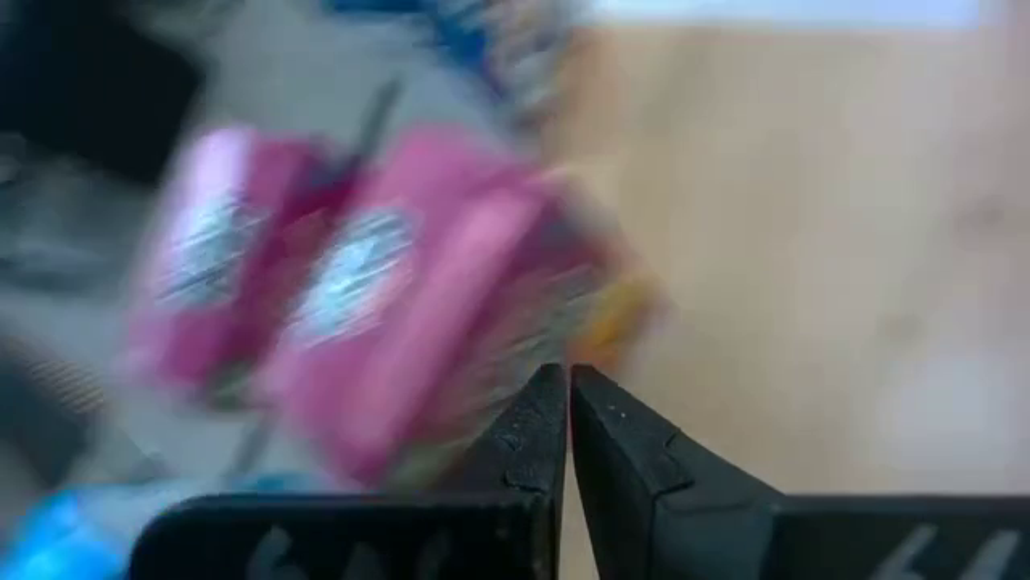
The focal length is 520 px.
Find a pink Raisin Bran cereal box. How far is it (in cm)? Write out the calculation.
Pixel: (245, 219)
Endpoints: (170, 387), (281, 139)
Size in the image = √((281 − 170)² + (387 − 139)²) = 272 px
Physical size ≈ 6.5 cm
Depth = focal length × physical size ÷ size in the image = 520 × 6.5 ÷ 272 = 12.4 cm
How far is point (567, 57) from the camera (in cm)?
22.8
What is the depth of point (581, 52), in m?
0.238
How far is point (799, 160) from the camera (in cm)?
19.4
